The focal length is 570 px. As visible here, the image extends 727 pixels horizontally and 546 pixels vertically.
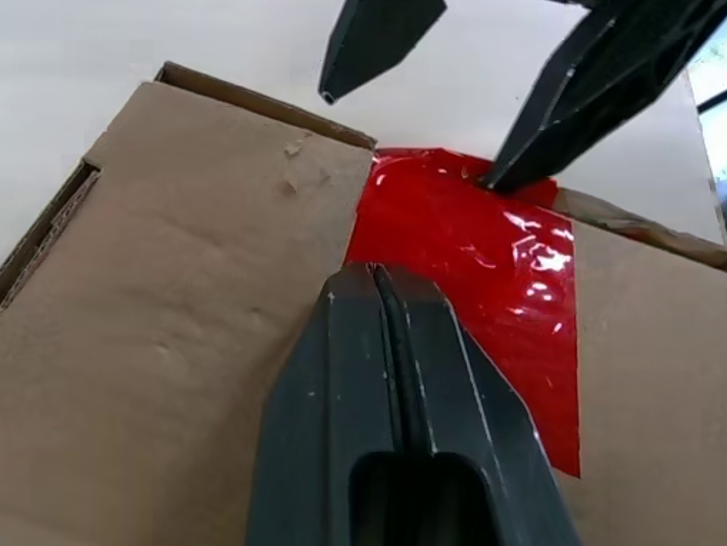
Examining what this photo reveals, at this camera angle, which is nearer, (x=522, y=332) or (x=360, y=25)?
(x=522, y=332)

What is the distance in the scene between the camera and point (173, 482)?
8.0 centimetres

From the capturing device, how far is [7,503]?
7.4 cm

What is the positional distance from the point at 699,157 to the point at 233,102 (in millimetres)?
216

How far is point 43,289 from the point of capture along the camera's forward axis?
0.089m

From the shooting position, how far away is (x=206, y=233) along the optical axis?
0.338 ft

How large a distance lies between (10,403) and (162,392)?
0.021 m

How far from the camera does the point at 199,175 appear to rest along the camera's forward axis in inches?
4.31

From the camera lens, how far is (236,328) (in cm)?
9.5

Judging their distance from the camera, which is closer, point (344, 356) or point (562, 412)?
point (344, 356)

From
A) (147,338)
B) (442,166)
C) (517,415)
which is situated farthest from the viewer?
(442,166)

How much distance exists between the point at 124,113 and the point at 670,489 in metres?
0.125

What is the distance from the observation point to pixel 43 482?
76 mm

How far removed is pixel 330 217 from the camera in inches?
4.39

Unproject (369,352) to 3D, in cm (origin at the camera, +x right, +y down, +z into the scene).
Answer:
(0.1, 0.9, 6.7)

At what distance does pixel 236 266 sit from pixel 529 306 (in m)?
0.057

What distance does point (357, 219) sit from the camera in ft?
0.373

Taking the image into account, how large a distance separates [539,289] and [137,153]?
8.4 centimetres

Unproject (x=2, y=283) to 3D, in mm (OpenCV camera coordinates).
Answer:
(-58, 2, 88)

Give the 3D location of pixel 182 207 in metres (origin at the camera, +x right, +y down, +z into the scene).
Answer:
(-0.034, -0.012, 0.105)

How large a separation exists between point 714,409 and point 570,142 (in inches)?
2.44

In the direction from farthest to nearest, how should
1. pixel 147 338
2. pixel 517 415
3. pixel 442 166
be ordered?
pixel 442 166, pixel 147 338, pixel 517 415
